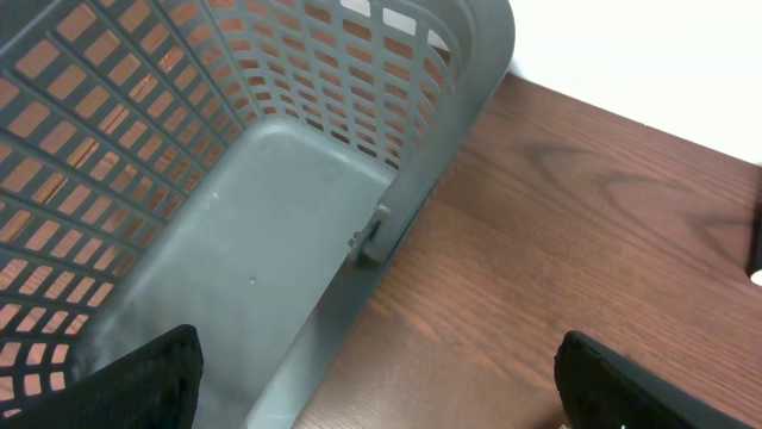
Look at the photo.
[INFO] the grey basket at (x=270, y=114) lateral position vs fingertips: Left by 5.3 inches
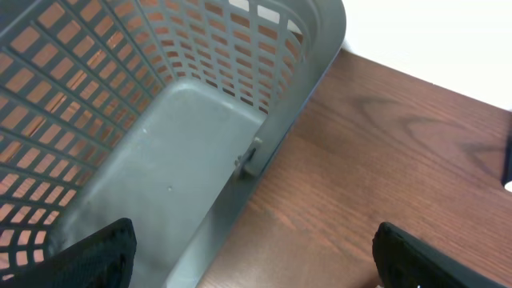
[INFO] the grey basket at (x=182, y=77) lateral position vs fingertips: Left by 5.3 inches
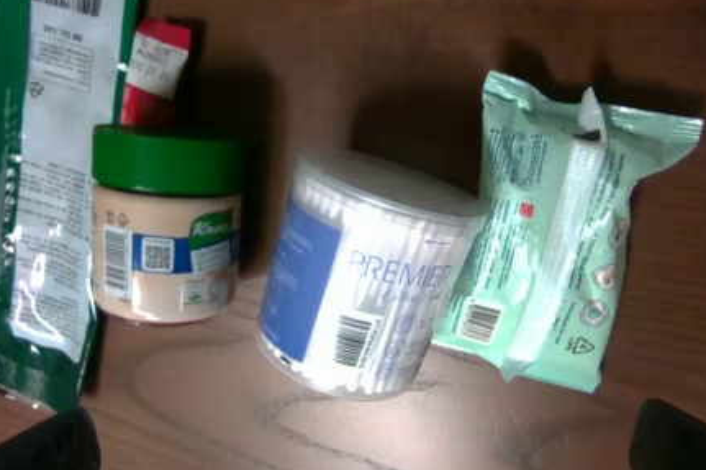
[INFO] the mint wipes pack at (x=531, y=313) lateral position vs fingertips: Right by 3.0 inches
